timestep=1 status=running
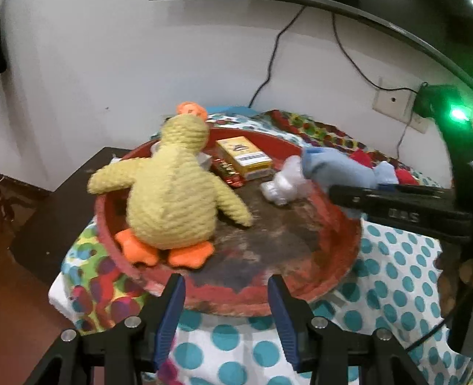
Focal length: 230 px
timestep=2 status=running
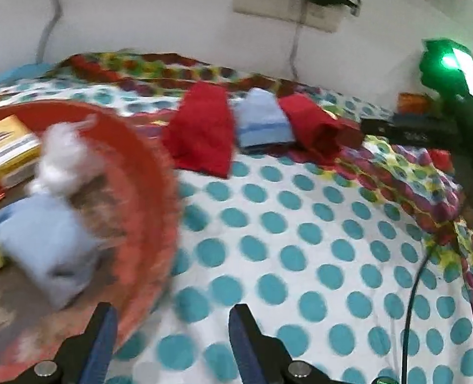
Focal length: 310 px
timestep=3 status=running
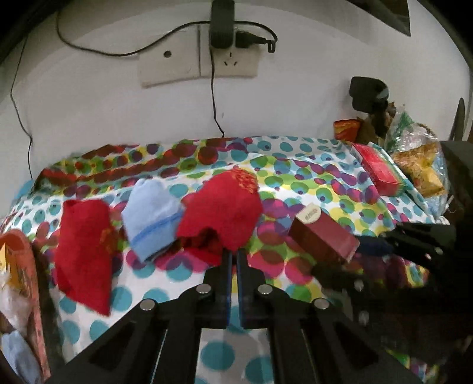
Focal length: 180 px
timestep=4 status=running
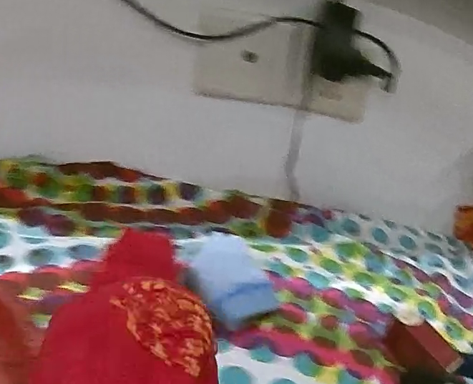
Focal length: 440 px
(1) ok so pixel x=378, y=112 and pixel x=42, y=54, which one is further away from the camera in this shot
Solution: Pixel x=378, y=112
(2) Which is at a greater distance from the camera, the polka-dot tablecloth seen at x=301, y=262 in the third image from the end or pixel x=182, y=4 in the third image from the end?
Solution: Pixel x=182, y=4 in the third image from the end
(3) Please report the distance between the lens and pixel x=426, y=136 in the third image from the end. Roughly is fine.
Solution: About 24 centimeters
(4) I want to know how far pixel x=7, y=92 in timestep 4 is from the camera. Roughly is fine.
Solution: About 37 centimeters
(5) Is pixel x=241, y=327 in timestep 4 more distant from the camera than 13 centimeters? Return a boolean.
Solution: True
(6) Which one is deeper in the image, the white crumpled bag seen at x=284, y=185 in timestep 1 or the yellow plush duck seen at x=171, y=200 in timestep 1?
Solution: The white crumpled bag
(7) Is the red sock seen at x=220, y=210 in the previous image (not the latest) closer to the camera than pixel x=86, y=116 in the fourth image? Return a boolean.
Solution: True
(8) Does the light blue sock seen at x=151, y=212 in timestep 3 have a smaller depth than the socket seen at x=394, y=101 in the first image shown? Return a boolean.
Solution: True
